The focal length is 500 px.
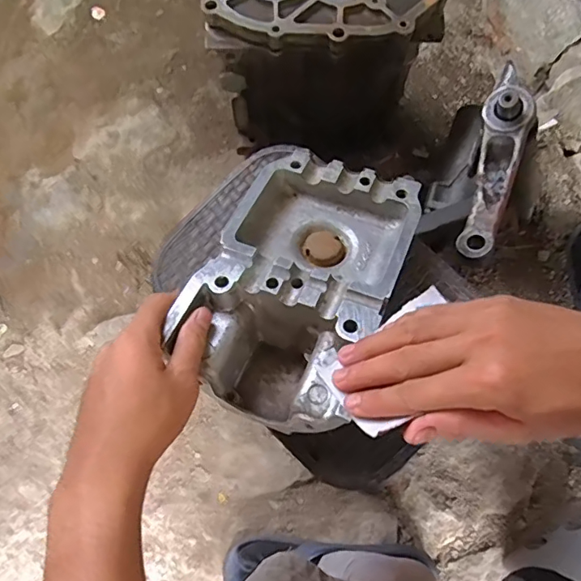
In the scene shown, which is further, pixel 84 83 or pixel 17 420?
pixel 84 83

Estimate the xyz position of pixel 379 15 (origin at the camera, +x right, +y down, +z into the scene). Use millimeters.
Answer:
(98, -302, 556)

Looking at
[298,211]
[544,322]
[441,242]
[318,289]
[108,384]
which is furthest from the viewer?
[441,242]

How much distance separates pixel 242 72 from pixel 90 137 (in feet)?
1.09

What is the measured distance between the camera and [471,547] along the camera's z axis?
0.61 metres

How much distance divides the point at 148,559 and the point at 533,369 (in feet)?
1.97

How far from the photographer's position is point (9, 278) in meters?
0.76

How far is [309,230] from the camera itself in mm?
422

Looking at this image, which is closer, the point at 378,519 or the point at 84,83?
the point at 378,519

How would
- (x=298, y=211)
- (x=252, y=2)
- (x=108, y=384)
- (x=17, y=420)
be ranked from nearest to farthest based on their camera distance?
(x=108, y=384) < (x=298, y=211) < (x=252, y=2) < (x=17, y=420)

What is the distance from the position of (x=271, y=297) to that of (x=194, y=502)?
17.01 inches

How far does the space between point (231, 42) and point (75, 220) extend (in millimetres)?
375

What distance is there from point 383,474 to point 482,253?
20.6 cm

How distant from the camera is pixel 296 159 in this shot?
0.43 m

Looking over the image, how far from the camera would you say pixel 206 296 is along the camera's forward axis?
0.37 m

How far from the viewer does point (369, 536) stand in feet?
2.06

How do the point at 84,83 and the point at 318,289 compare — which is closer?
the point at 318,289

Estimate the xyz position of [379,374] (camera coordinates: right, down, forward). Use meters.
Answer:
(0.051, 0.048, 0.290)

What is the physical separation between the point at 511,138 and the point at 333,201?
185mm

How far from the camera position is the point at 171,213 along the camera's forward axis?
786 millimetres

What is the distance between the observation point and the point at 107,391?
29.2 centimetres

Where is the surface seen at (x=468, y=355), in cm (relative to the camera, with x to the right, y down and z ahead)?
(9.3, 3.4, 26.4)

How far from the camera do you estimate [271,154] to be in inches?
18.05
